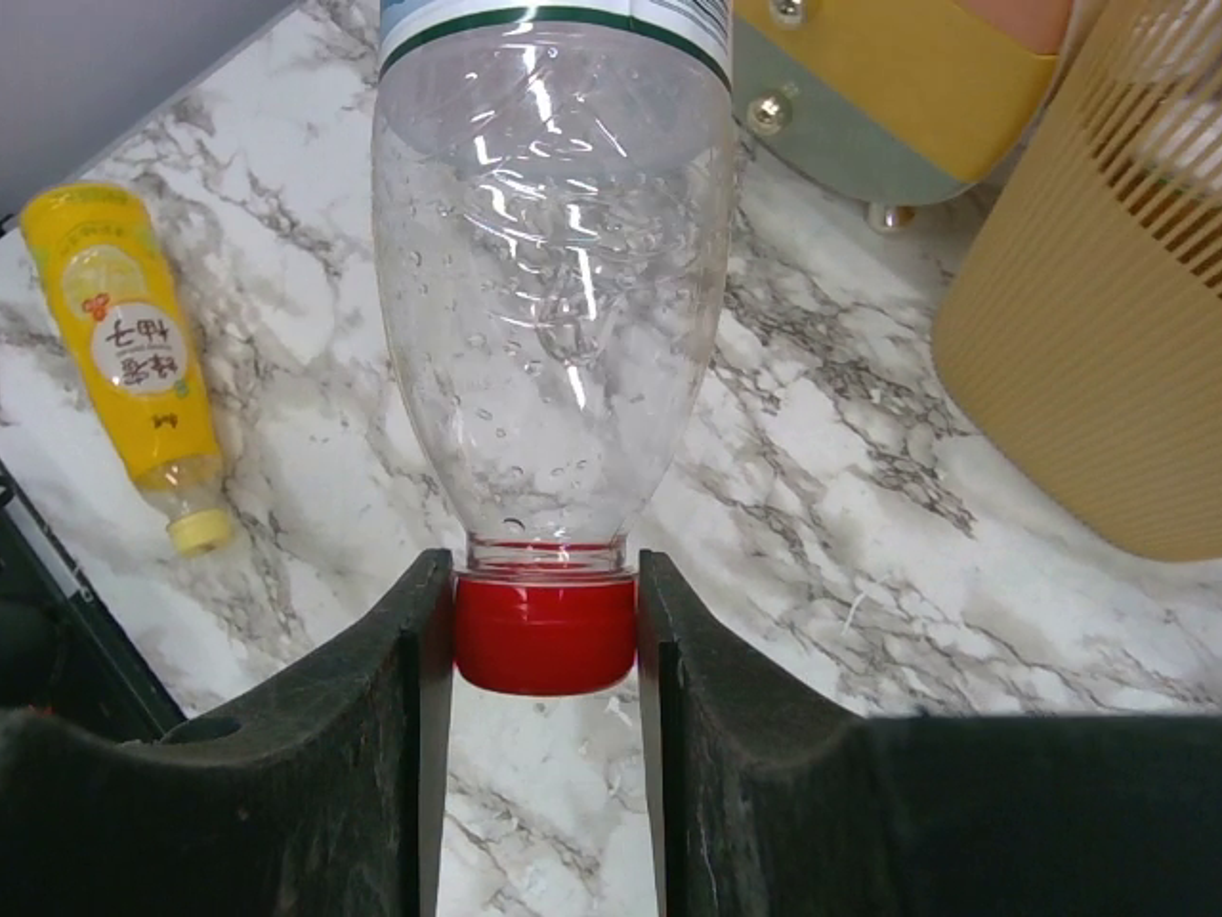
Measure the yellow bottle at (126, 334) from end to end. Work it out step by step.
Physical span: about 21.7 cm
Endpoints: (70, 186), (210, 550)
Apparent span = sqrt((210 - 70)^2 + (550 - 186)^2) = 390 px
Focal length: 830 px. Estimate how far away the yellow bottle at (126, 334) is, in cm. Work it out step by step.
Distance from the camera = focal length * physical span / apparent span = 830 * 21.7 / 390 = 46.2 cm
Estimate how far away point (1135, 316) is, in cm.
29.3
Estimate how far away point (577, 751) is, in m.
0.427
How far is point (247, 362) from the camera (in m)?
0.498
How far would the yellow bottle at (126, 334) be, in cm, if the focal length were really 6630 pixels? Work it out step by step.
Distance from the camera = focal length * physical span / apparent span = 6630 * 21.7 / 390 = 368.9 cm
